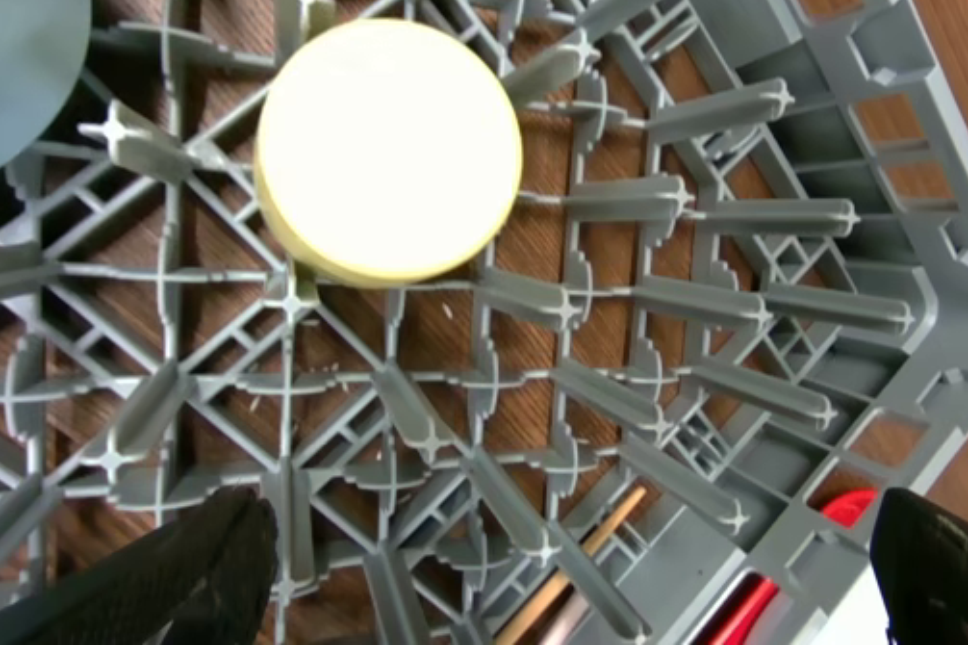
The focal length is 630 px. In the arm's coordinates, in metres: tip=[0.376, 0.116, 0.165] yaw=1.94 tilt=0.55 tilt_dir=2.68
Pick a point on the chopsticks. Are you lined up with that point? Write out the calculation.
Chopsticks: pixel (612, 522)
Where the gripper would land: (399, 349)
Error right in the picture ≈ 0.095 m
Error up in the picture ≈ -0.087 m
Picture right, in the arm's axes = (cos(yaw), sin(yaw)) = (cos(1.94), sin(1.94)) = (-0.361, 0.933)
Picture up, in the arm's axes = (-sin(yaw), cos(yaw)) = (-0.933, -0.361)
Move = error right · picture right + error up · picture up = 0.095 · (-0.361, 0.933) + (-0.087) · (-0.933, -0.361) = (0.047, 0.120) m
New position = tip + move = (0.376, 0.116) + (0.047, 0.120) = (0.423, 0.236) m
Length of the move = √(0.047² + 0.120²) = 0.129 m
Lined up (within 0.02 m)? 0.129 ≥ 0.02, so no
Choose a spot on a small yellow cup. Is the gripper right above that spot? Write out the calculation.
Small yellow cup: pixel (389, 154)
Where the gripper would land: (399, 349)
Error right in the picture ≈ -0.017 m
Error up in the picture ≈ 0.060 m
Picture right, in the arm's axes = (cos(yaw), sin(yaw)) = (cos(1.94), sin(1.94)) = (-0.361, 0.933)
Picture up, in the arm's axes = (-sin(yaw), cos(yaw)) = (-0.933, -0.361)
Move = error right · picture right + error up · picture up = -0.017 · (-0.361, 0.933) + 0.060 · (-0.933, -0.361) = (-0.050, -0.038) m
New position = tip + move = (0.376, 0.116) + (-0.050, -0.038) = (0.326, 0.078) m
Length of the move = √((-0.050)² + (-0.038)²) = 0.063 m
Lined up (within 0.02 m)? 0.063 ≥ 0.02, so no
